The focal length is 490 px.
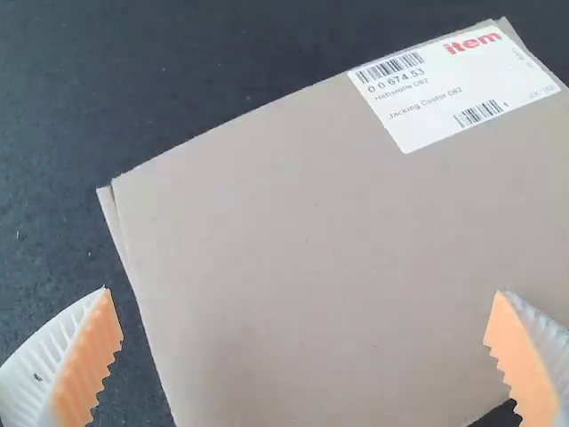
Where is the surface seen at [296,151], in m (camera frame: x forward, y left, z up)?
(0.167, 0.003, 0.024)

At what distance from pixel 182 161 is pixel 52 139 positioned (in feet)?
0.499

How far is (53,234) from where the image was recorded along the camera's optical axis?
9.94 inches

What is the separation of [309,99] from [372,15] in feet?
0.460

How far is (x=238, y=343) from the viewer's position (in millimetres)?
149

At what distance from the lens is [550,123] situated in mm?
164

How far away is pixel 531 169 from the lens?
15.9cm

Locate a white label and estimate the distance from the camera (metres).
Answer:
(453, 84), 0.171 metres

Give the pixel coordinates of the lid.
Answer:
(311, 268)

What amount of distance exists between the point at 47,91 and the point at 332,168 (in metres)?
0.221

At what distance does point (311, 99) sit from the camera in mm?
173

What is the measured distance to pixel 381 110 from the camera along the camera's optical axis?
0.170 meters

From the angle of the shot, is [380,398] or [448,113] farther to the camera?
[448,113]

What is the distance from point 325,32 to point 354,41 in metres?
0.018

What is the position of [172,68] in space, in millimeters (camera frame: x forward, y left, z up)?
(272, 80, 92)

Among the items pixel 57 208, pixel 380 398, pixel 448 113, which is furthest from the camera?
pixel 57 208

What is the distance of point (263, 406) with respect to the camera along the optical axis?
0.465ft

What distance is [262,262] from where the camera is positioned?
0.156m

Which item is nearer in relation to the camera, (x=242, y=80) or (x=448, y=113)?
(x=448, y=113)
